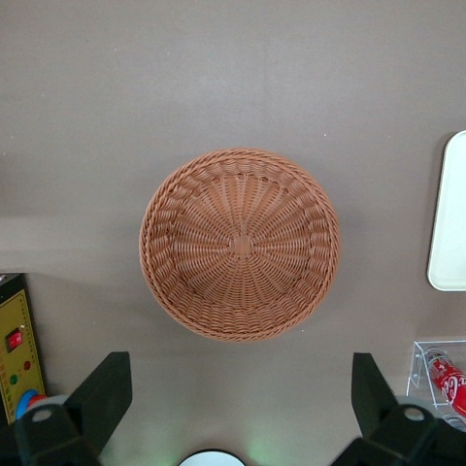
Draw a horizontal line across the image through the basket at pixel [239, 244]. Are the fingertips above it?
no
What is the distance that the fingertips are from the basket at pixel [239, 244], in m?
0.429
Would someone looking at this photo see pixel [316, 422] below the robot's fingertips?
yes
